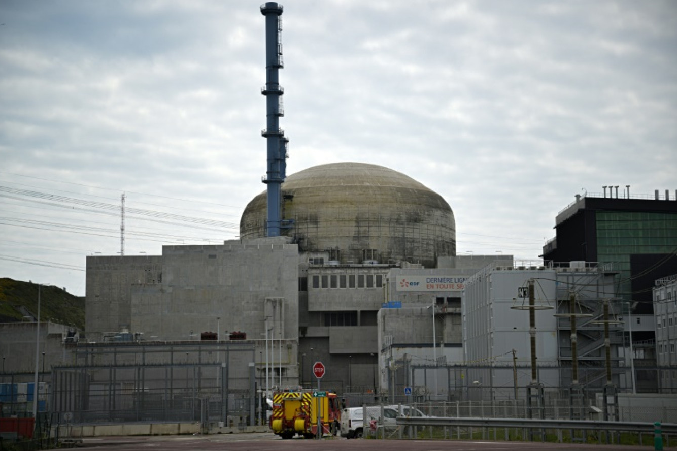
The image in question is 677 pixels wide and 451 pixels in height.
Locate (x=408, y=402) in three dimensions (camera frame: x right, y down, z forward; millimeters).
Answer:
(4067, 10232, 58510)

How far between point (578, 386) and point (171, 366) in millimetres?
23820

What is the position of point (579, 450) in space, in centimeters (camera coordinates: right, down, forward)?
(665, 619, 2787)

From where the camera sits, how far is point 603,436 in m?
36.2

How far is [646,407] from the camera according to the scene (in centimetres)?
4120

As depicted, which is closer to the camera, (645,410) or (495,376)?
(645,410)

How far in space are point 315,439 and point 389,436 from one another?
3.69 meters

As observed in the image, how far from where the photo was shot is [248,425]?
195ft

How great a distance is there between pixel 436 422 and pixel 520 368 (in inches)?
1542

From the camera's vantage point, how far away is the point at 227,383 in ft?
196

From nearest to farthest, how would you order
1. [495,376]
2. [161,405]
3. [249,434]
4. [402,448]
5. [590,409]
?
[402,448] < [590,409] < [249,434] < [161,405] < [495,376]

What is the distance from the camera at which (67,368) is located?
61.2 meters

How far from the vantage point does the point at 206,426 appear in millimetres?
54542

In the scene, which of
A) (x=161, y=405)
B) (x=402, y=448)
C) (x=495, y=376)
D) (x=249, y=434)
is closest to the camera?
(x=402, y=448)

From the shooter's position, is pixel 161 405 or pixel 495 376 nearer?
pixel 161 405

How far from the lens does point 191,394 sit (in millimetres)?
67511

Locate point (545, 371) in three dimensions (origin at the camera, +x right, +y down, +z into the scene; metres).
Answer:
(16.13, 11.35, 78.70)

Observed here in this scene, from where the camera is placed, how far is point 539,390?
44.5m

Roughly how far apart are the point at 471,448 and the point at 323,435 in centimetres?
1842

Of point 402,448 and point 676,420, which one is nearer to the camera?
point 402,448

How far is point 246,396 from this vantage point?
69.8 metres

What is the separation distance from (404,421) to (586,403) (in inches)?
704

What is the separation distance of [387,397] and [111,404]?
19191 mm
